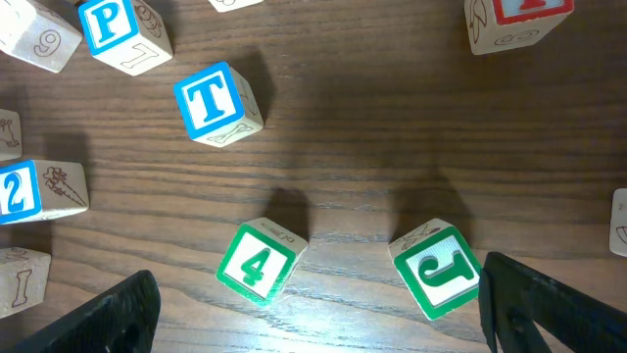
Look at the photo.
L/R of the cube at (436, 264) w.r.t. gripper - right
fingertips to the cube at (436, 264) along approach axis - 0.03 m
